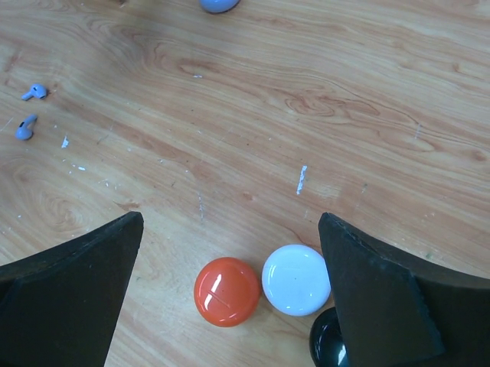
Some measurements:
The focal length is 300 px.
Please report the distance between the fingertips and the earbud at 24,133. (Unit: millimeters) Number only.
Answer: 299
